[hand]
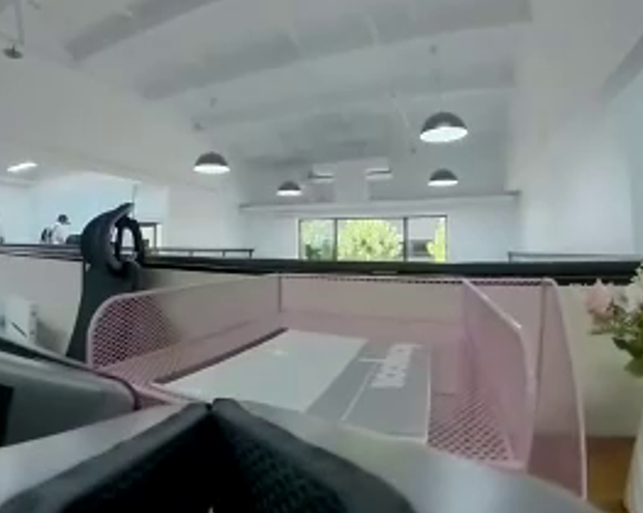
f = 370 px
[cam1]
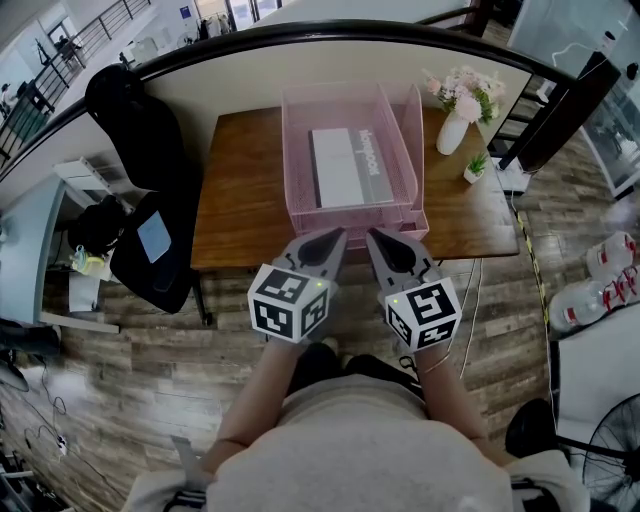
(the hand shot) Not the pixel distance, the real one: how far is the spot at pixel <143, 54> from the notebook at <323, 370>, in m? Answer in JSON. {"estimate_m": 4.86}
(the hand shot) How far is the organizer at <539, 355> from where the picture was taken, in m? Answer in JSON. {"estimate_m": 0.41}
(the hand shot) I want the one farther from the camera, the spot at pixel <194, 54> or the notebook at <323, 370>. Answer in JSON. {"estimate": "spot at pixel <194, 54>"}
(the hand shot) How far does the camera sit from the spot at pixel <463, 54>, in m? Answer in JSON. {"estimate_m": 4.05}
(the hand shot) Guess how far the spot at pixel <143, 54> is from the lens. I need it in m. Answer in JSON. {"estimate_m": 3.78}
